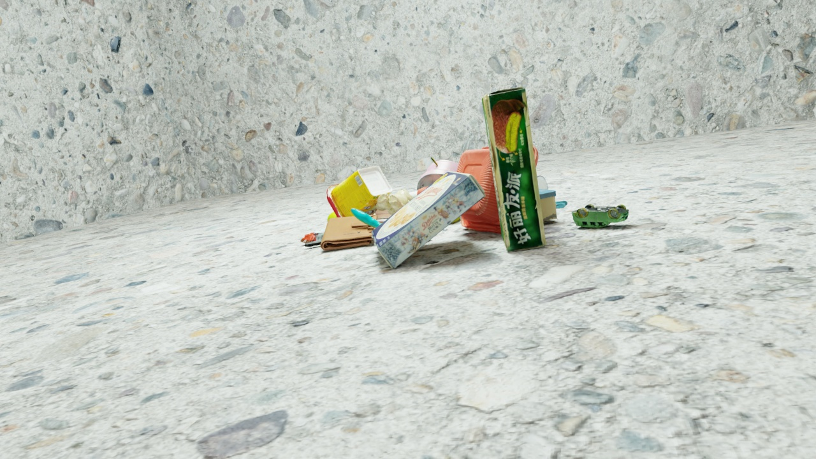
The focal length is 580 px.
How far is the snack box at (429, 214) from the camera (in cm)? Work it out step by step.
Endpoints: (379, 253), (473, 177)
Actual span: about 19.8 cm
Apparent span = sqrt((473 - 379)^2 + (253 - 177)^2) = 121 px
Distance = focal length * actual span / apparent span = 580 * 19.8 / 121 = 94.9 cm
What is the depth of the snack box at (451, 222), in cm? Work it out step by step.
Endpoints: (423, 189), (459, 222)
Actual span: about 10.6 cm
Apparent span = sqrt((459 - 423)^2 + (222 - 189)^2) = 49 px
Distance = focal length * actual span / apparent span = 580 * 10.6 / 49 = 125.5 cm
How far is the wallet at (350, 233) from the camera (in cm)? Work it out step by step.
Endpoints: (323, 234), (373, 228)
Actual span: about 10.2 cm
Apparent span = sqrt((373 - 323)^2 + (234 - 228)^2) = 50 px
Distance = focal length * actual span / apparent span = 580 * 10.2 / 50 = 118.3 cm
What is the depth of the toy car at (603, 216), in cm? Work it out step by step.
Endpoints: (572, 216), (628, 216)
Actual span: about 9.2 cm
Apparent span = 628 - 572 = 56 px
Distance = focal length * actual span / apparent span = 580 * 9.2 / 56 = 95.3 cm
